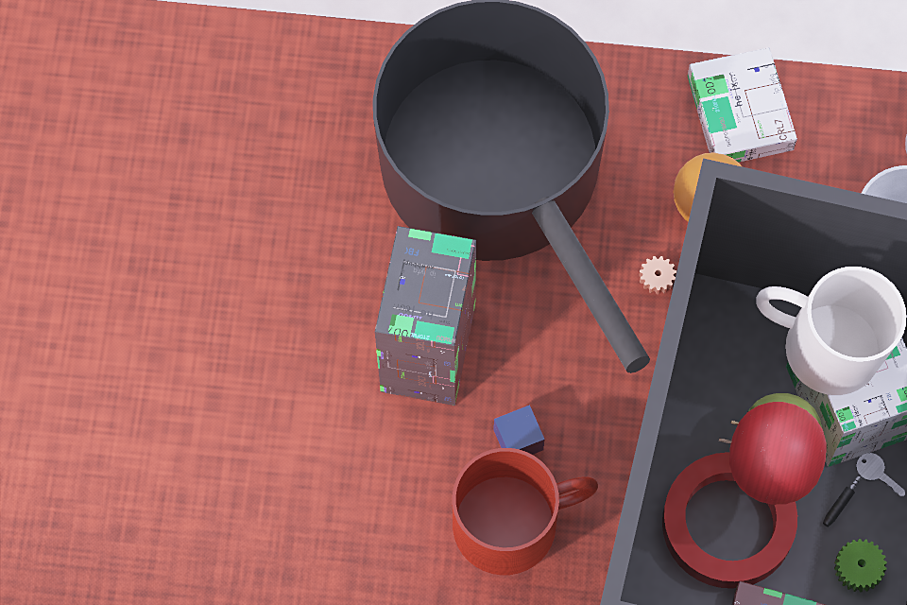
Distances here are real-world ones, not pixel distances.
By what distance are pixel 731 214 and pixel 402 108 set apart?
1.148 ft

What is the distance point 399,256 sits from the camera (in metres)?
2.130

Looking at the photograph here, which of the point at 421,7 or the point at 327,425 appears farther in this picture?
the point at 421,7

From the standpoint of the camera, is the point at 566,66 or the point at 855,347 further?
the point at 566,66

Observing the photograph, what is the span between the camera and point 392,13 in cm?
311.6

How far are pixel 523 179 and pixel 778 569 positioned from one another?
41.0 cm

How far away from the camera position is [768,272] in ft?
7.376

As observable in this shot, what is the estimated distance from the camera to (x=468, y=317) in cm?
221.2

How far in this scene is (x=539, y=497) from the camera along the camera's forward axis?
222.2 cm

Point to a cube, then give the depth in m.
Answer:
[520, 431], 2.212 m

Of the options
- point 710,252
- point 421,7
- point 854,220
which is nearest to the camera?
point 854,220

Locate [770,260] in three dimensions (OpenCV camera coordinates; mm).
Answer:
(267, -35, 2221)

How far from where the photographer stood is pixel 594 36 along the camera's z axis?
3.105 m

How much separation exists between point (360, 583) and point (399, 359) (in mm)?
195

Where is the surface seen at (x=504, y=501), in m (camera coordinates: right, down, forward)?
(0.043, 0.168, 2.221)

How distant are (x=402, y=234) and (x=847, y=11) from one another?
3.737 feet

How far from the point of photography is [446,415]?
88.63 inches

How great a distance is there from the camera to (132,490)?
2.230 m

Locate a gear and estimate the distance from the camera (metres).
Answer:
(864, 558), 2.187 metres
